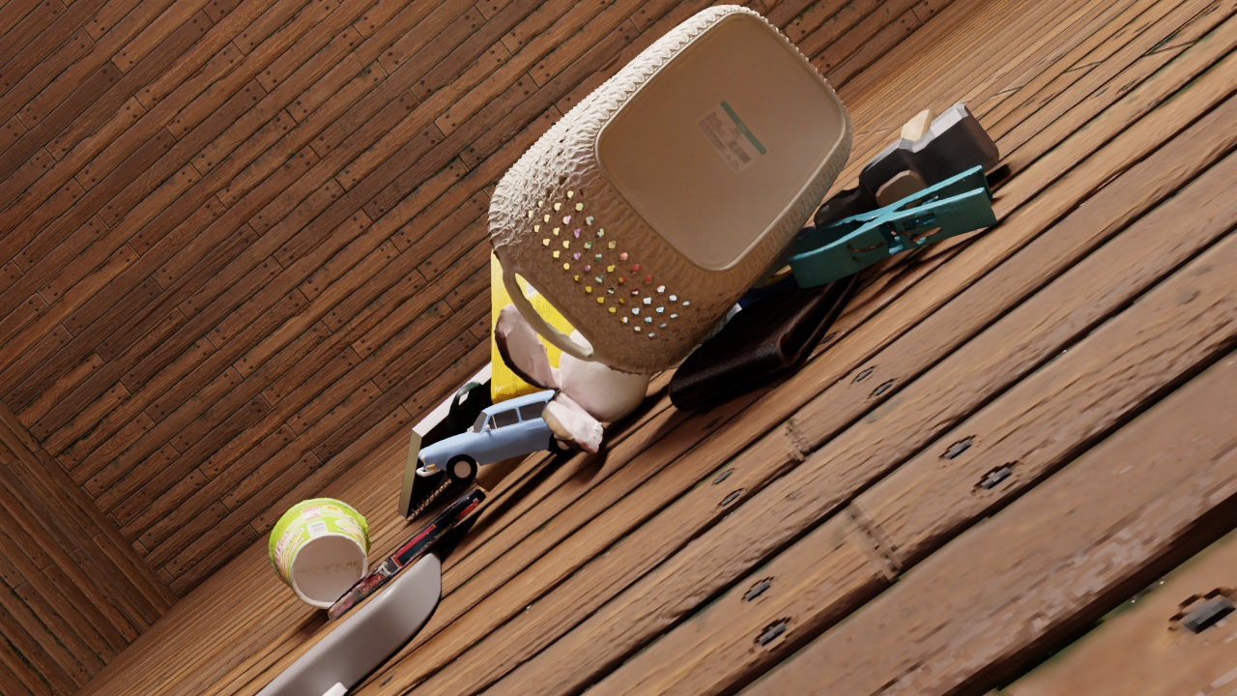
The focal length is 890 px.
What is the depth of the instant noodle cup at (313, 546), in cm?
86.0
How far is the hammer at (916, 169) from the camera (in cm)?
71.1
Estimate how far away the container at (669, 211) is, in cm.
60.5
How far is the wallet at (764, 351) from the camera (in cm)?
57.0
